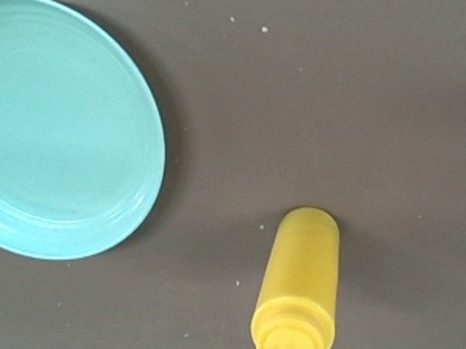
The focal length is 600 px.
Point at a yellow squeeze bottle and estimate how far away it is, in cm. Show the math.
Location: (298, 295)
Endpoints: (252, 324), (333, 326)
Size in the image = sqrt((333 - 252)^2 + (326 - 324)^2) = 81 px
True size: about 4.6 cm
Distance = focal length * true size / size in the image = 600 * 4.6 / 81 = 34.1 cm
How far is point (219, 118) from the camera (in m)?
0.438
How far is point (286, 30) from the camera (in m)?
0.408
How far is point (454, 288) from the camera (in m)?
0.472
